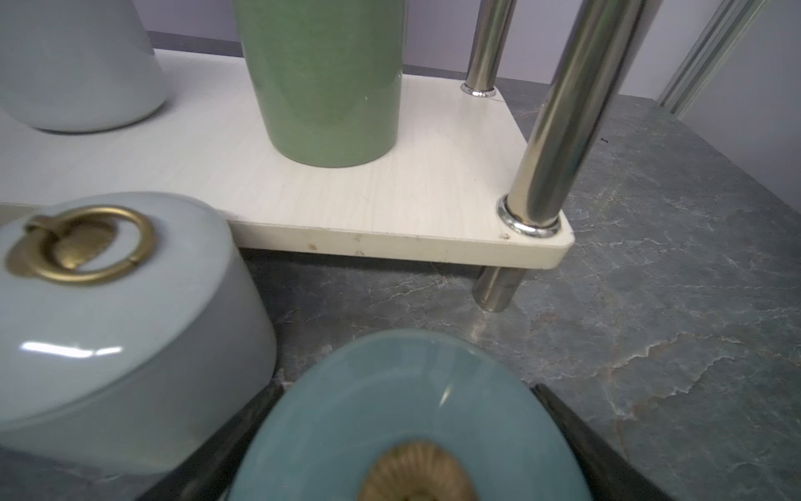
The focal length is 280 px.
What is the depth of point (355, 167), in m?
0.16
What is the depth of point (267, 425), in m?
0.06
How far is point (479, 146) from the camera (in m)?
0.19
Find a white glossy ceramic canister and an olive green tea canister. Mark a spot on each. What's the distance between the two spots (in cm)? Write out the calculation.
White glossy ceramic canister: pixel (137, 357), depth: about 7.0 cm
Olive green tea canister: pixel (323, 49), depth: about 11.5 cm
Difference across the image: about 10.7 cm
Depth difference = 11.5 - 7.0 = 4.5 cm
Straight-line distance = sqrt(difference across the image^2 + depth difference^2) = sqrt(10.7^2 + 4.5^2) = 11.6 cm
